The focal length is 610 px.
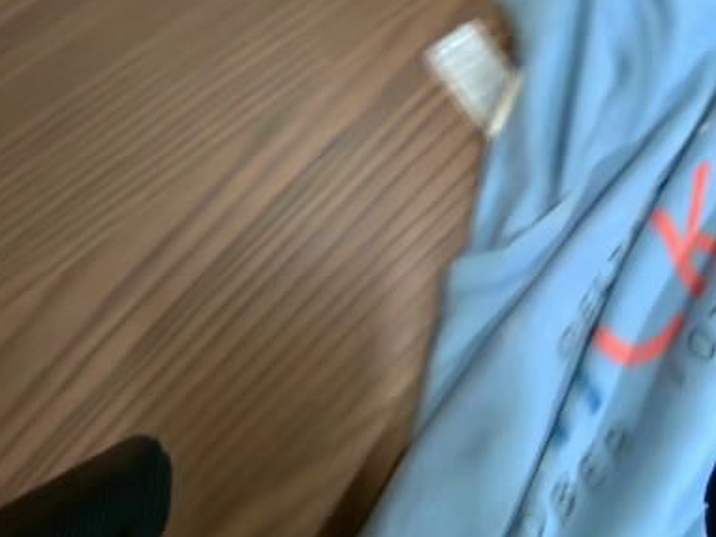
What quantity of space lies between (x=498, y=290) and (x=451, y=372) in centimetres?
4.1

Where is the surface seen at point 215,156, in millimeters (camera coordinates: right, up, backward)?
(-59, 47, -267)

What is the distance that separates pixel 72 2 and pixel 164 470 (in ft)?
0.773

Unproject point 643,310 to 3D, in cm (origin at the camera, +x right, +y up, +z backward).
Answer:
(12.6, -1.9, -25.6)

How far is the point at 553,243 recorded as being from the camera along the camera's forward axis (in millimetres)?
262

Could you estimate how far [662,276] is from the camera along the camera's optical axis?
10.16 inches

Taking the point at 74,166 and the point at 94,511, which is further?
the point at 74,166

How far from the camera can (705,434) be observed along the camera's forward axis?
9.11 inches

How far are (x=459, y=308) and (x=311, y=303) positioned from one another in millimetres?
64

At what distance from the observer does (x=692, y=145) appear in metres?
0.268

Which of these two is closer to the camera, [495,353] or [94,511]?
[94,511]

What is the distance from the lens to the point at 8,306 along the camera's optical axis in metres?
0.262

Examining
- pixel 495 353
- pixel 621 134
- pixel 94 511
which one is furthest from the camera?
pixel 621 134

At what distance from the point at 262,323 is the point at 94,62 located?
0.421ft

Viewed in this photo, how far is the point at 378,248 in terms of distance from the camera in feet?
0.880

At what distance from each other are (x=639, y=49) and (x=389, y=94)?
0.125 metres

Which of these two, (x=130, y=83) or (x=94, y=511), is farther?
(x=130, y=83)

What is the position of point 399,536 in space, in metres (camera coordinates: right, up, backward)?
(0.018, -0.110, -0.253)

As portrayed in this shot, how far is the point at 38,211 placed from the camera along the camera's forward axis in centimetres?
26.4

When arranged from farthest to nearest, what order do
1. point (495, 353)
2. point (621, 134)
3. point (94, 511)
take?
point (621, 134)
point (495, 353)
point (94, 511)

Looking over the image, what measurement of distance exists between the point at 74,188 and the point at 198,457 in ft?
0.395

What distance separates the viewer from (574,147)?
0.270 metres

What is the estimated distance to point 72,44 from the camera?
267 millimetres
